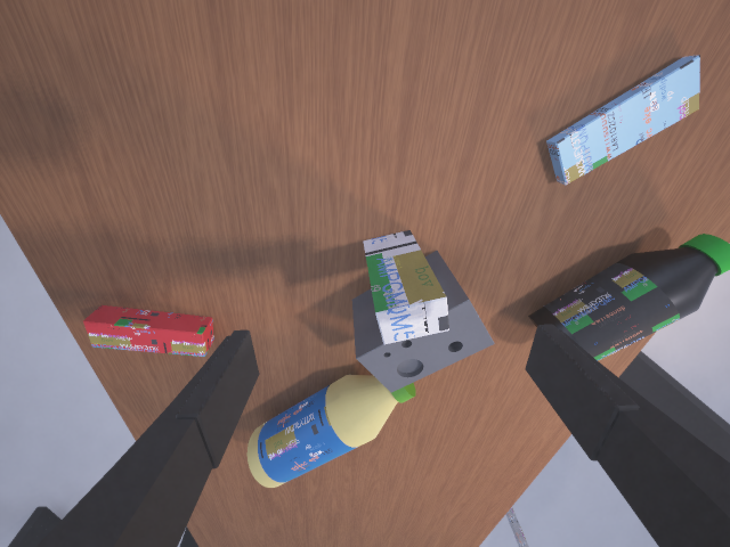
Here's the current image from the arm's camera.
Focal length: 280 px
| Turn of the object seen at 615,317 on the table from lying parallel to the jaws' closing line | 41 deg |
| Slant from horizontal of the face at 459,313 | 1 deg |
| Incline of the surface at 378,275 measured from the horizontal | 90 deg |
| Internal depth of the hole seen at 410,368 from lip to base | 4 mm |
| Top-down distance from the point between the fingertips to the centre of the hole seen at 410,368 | 85 mm |
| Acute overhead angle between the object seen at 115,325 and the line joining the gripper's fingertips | 13 deg |
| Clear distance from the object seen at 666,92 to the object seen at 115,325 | 283 mm |
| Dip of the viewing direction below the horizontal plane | 58 deg |
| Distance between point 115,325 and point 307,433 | 177 mm |
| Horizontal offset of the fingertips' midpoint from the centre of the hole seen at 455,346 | 83 mm |
